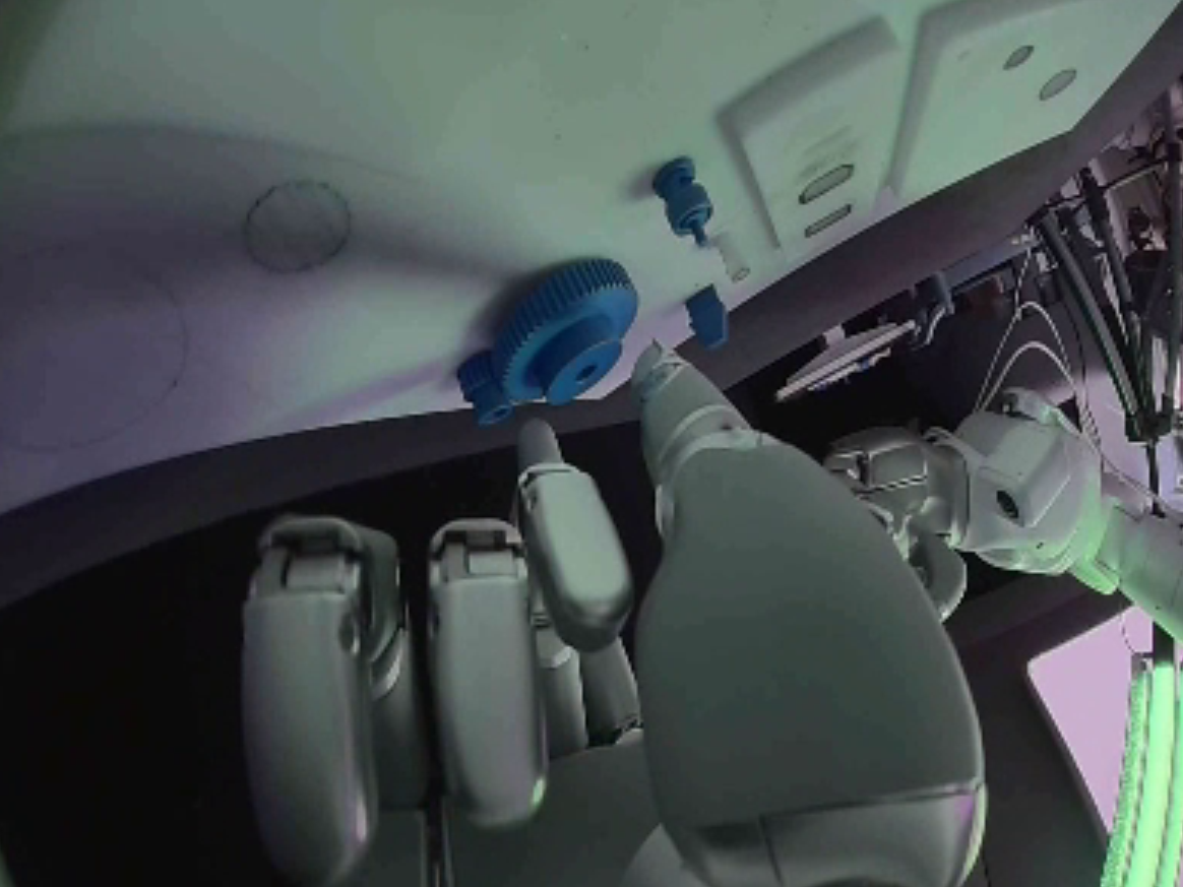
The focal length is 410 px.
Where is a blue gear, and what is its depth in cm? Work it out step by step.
Position in the image: (568, 333)
Opposite edges: (506, 393), (627, 273)
Size in pixels = √((627 - 506)² + (393 - 273)²) = 170 px
Physical size ≈ 5.7 cm
Distance = focal length × physical size / size in pixels = 410 × 5.7 / 170 = 13.7 cm
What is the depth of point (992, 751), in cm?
143.5
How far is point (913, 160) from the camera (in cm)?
13.1
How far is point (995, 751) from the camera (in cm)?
142.6
